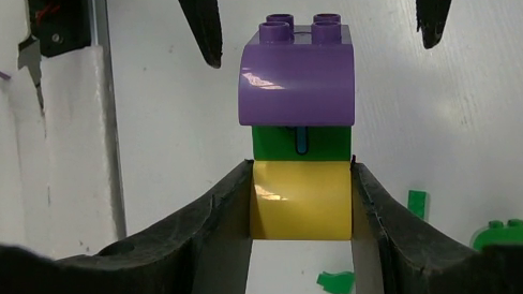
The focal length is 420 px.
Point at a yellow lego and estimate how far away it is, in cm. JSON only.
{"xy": [300, 196], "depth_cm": 12.8}
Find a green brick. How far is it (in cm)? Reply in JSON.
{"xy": [328, 143], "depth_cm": 13.2}
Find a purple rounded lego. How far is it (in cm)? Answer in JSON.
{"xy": [295, 78], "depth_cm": 11.2}
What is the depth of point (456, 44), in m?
0.410
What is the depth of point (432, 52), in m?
0.414
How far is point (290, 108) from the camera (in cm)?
11.2
